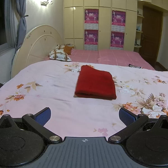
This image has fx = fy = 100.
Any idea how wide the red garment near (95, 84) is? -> 0.22 meters
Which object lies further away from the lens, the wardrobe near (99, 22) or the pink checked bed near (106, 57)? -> The wardrobe
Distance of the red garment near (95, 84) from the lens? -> 0.59 meters
